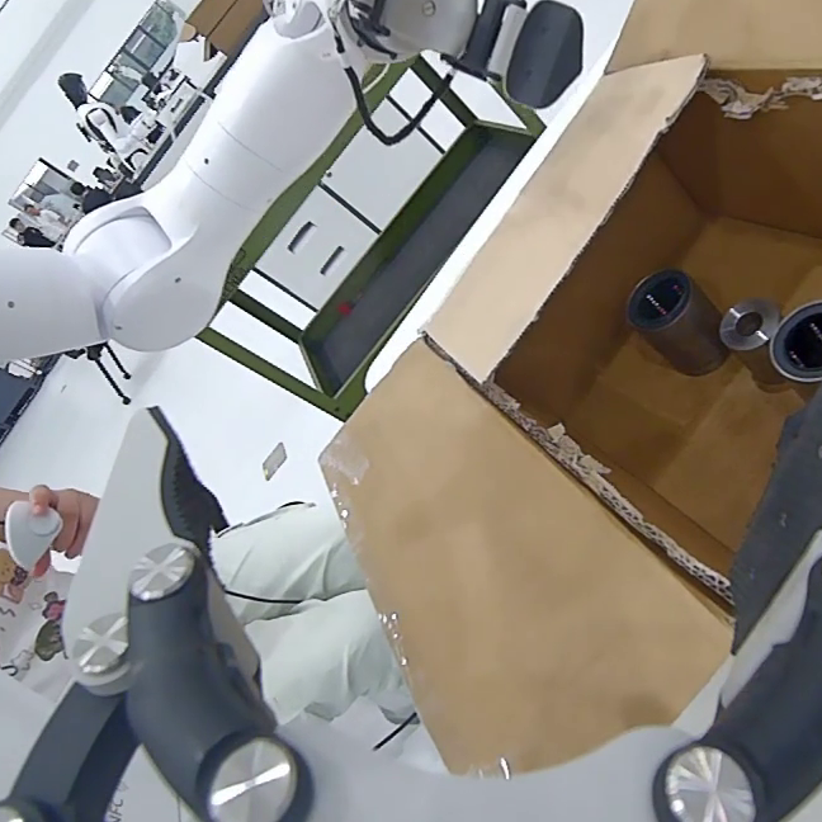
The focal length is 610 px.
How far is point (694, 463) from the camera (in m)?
0.42
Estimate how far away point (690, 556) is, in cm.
23.7
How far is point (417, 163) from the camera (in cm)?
211.4
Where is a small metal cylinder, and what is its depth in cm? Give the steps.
Position in the image: (670, 312)
Edge pixels: (641, 282), (720, 364)
Size in pixels = sqrt((720 - 641)^2 + (364 - 282)^2) = 114 px
Actual size ≈ 8.2 cm
Distance from the camera = focal length * actual size / size in pixels = 610 * 8.2 / 114 = 43.9 cm
